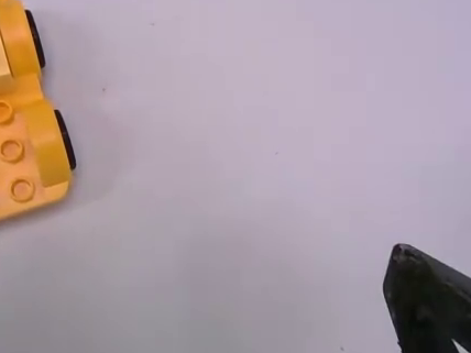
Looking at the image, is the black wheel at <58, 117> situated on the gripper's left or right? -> left
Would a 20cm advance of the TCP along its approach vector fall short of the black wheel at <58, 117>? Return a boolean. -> false
